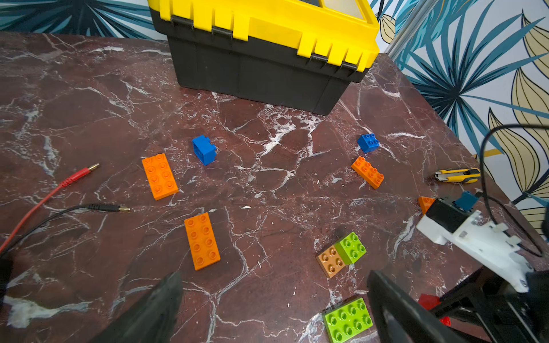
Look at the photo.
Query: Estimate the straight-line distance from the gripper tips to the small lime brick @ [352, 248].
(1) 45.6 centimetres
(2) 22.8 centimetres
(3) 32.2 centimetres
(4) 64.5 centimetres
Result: (2) 22.8 centimetres
